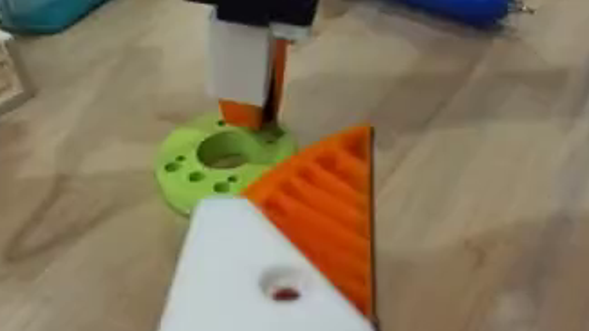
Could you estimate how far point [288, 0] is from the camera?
Close to 0.316 m.
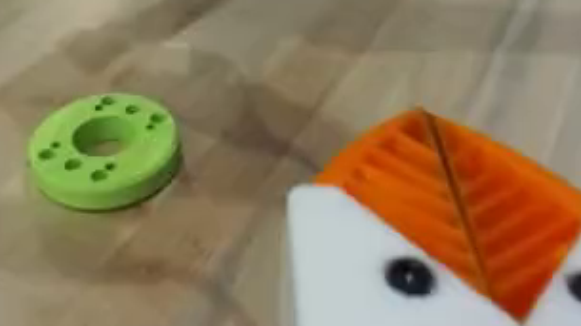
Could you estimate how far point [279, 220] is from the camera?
Close to 0.392 m.
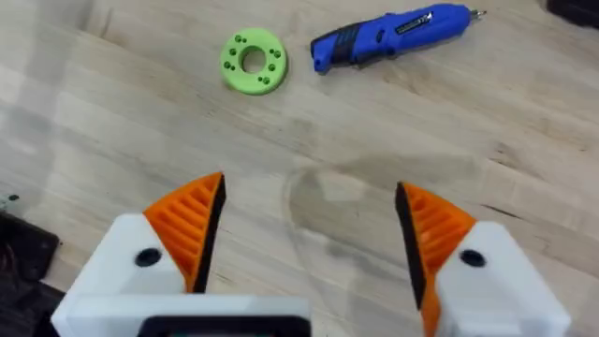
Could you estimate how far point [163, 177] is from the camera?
Close to 0.489 m.
